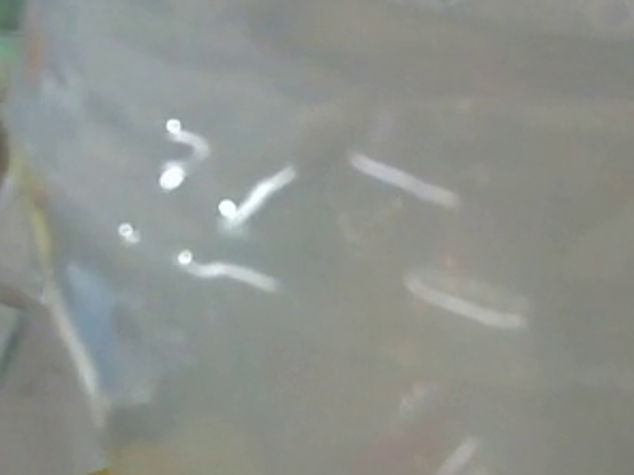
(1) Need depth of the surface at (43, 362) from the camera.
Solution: 65.5 centimeters
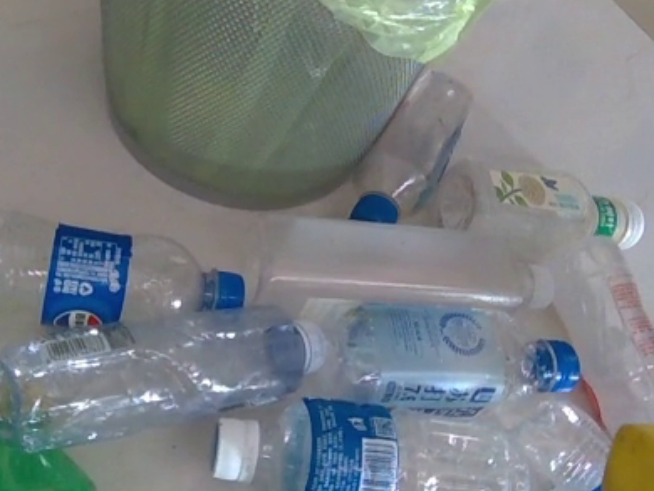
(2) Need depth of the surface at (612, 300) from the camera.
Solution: 44.4 centimeters
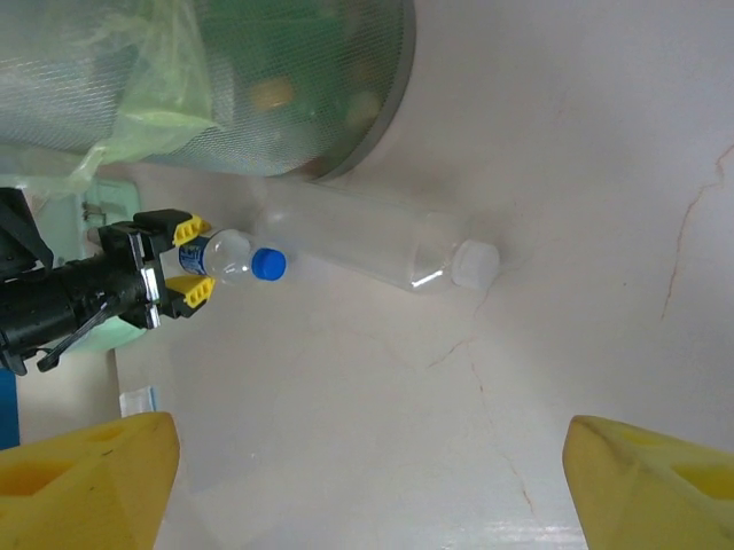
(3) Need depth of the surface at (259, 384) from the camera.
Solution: 49.1 centimeters
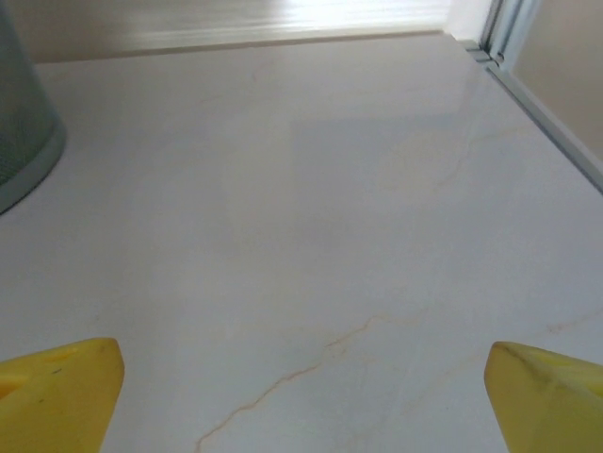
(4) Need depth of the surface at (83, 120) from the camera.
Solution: 33.9 centimeters
